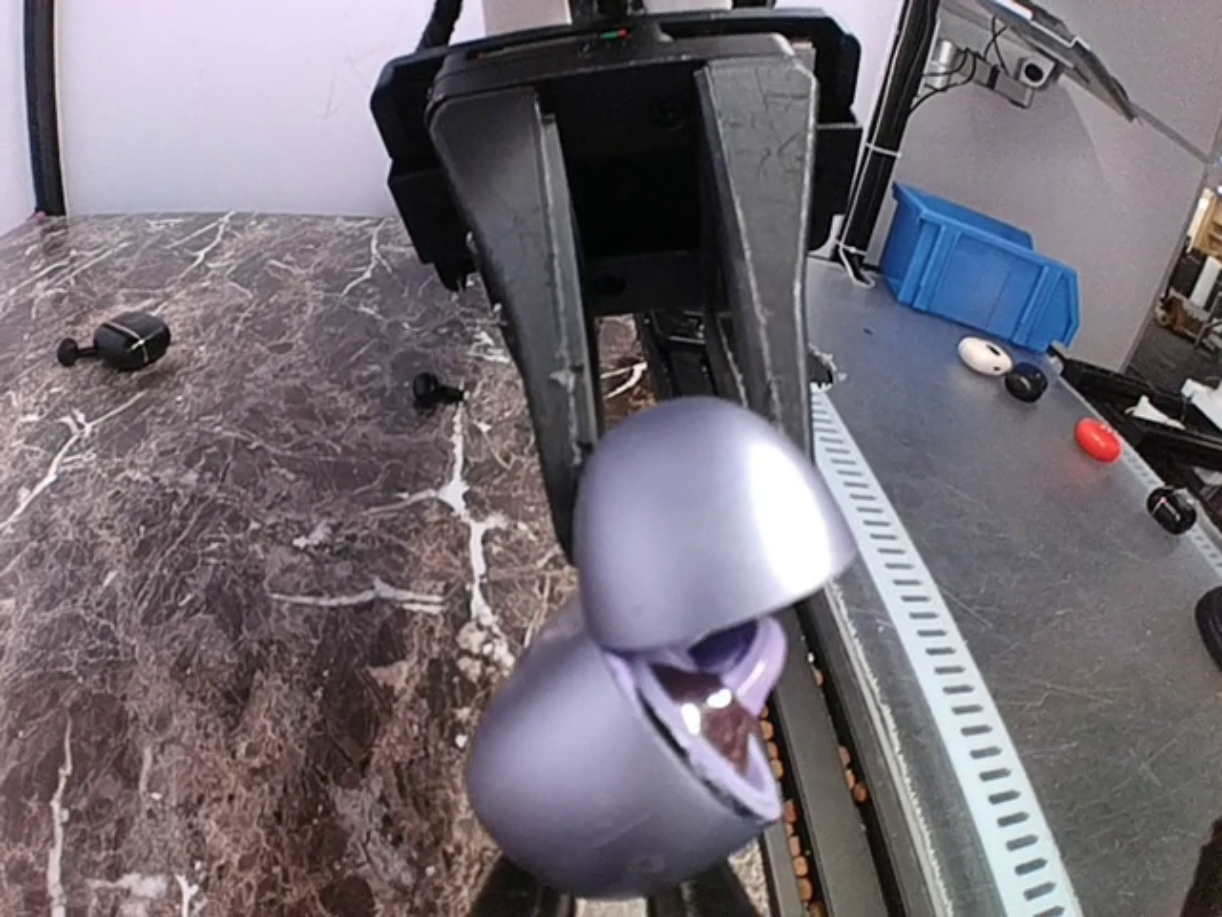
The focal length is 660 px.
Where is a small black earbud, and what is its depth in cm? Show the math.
Location: (430, 392)
Opposite edges: (413, 390), (461, 390)
Size in the image = 461 - 413 = 48 px
Actual size: about 2.7 cm
Distance = focal length * actual size / size in the image = 660 * 2.7 / 48 = 37.1 cm
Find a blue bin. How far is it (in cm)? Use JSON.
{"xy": [961, 266], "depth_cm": 61.3}
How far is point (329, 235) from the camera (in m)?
0.555
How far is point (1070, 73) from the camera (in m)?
0.605
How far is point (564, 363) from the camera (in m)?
0.093
